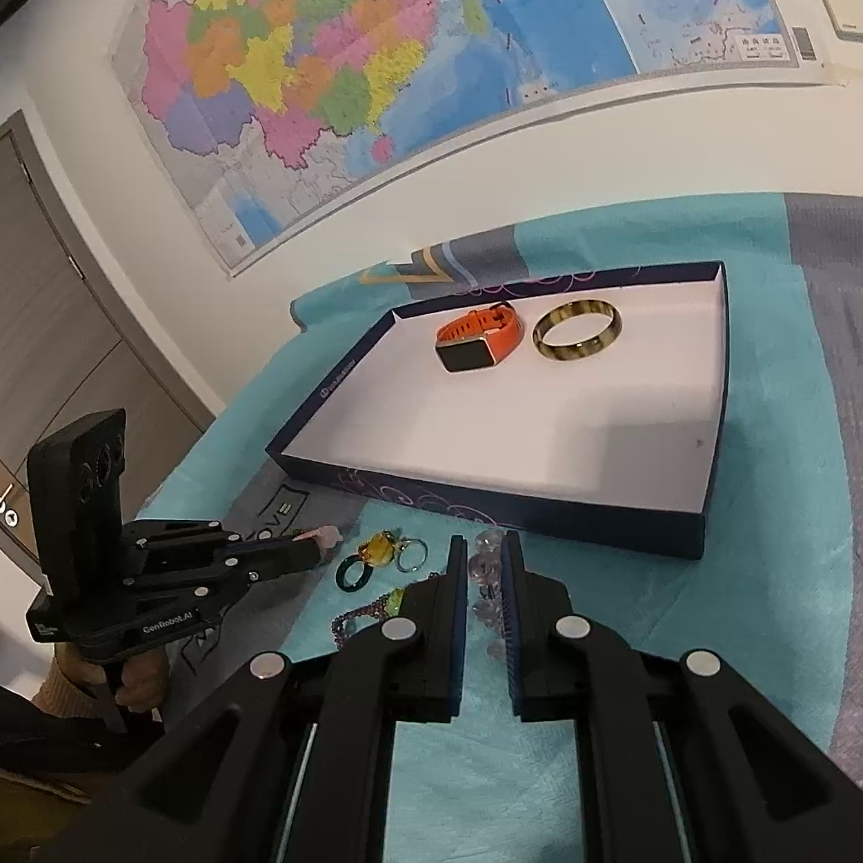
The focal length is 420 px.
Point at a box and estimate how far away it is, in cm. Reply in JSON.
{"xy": [602, 447], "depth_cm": 20.3}
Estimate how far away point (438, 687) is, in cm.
6.7
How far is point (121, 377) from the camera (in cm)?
102.0
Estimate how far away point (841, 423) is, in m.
0.144
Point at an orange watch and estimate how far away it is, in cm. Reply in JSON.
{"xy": [479, 338], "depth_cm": 28.1}
